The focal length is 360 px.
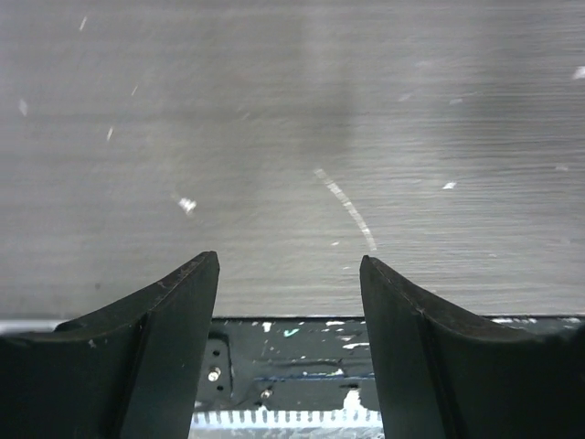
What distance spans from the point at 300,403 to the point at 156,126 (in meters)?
0.27

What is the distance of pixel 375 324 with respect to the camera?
0.12 meters

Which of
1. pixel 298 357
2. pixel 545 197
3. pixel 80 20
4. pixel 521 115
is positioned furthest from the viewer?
pixel 298 357

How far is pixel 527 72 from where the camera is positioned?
8.98 inches

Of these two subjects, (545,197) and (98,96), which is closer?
(98,96)

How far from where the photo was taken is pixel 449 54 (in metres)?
0.22

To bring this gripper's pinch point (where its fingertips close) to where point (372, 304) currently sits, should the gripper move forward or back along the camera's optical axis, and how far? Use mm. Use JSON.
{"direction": "back", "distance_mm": 22}

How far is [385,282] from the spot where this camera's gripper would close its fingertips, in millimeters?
49

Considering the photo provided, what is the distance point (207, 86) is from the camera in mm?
229

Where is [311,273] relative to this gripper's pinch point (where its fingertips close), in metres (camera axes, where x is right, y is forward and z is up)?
(0.017, 0.134, -0.024)

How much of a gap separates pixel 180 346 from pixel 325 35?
19.7cm

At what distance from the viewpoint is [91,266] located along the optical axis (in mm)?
279

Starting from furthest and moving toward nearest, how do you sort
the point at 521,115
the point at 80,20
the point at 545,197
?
the point at 545,197
the point at 521,115
the point at 80,20

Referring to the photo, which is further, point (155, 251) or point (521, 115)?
point (155, 251)

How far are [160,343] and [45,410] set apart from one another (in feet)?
0.12

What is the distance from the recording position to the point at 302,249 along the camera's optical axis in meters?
0.28

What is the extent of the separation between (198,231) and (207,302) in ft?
0.47

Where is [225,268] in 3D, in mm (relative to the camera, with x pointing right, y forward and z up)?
(-53, 281, -37)

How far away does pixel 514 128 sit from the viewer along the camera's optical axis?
0.24 meters

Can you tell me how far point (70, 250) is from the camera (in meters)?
0.27

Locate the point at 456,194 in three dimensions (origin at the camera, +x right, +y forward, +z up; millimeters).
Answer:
(119, 259, 19)

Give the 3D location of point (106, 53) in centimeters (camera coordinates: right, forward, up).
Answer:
(-11.6, 22.1, 10.4)

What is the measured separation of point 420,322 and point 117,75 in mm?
232

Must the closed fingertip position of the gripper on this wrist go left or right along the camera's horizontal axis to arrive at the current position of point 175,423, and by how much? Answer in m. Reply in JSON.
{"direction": "left", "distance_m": 0.031}

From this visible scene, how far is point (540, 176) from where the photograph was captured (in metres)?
0.26

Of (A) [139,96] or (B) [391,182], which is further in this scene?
(B) [391,182]

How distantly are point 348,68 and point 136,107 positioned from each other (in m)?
0.14
